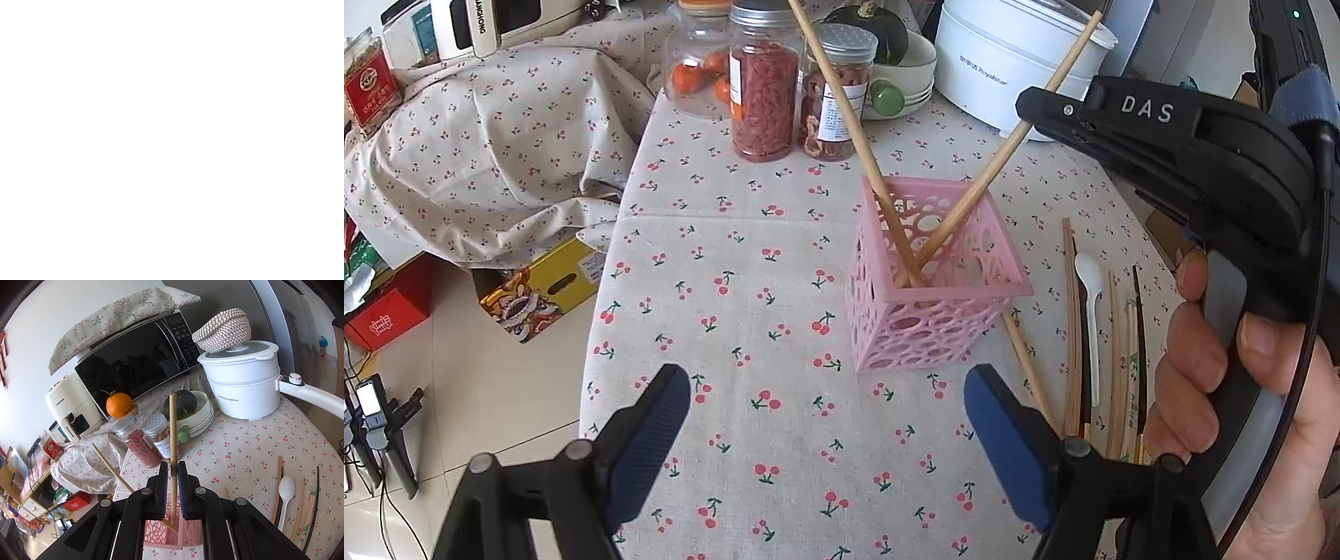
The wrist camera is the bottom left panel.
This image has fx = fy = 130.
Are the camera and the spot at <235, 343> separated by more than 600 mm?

no

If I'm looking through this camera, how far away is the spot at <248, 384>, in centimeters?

roughly 24.1 cm

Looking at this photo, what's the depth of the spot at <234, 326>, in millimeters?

roughly 200 mm

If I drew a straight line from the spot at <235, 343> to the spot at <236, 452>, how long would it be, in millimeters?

roughly 256 mm

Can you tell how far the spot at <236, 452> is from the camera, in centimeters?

roughly 27.3 cm

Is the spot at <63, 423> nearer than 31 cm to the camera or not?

no

